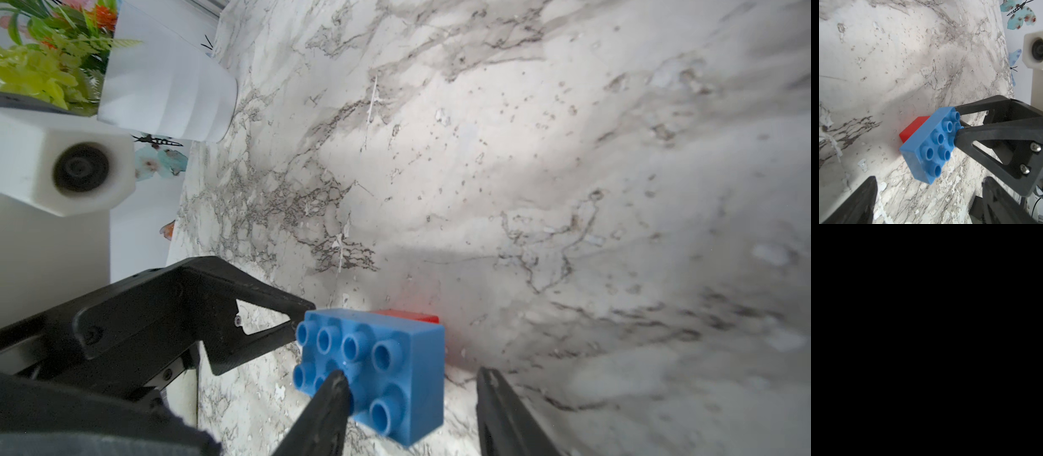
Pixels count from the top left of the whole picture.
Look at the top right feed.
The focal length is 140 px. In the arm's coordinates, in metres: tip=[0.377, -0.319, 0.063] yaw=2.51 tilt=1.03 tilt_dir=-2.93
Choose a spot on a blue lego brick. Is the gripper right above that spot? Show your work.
Blue lego brick: pixel (931, 144)
Where the gripper would land: (917, 178)
Gap right in the picture ≈ 0.006 m
Gap up in the picture ≈ 0.023 m
Picture right, in the arm's axes = (cos(yaw), sin(yaw)) = (cos(2.51), sin(2.51)) = (-0.807, 0.590)
Picture up, in the arm's axes = (-sin(yaw), cos(yaw)) = (-0.590, -0.807)
Move = gap right × picture right + gap up × picture up = 0.006 × (-0.807, 0.590) + 0.023 × (-0.590, -0.807) = (-0.018, -0.015) m
New position = tip + move = (0.377, -0.319) + (-0.018, -0.015) = (0.359, -0.334) m
Distance to move = √((-0.018)² + (-0.015)²) = 0.023 m
Lined up (within 0.02 m)? 0.023 ≥ 0.02, so no
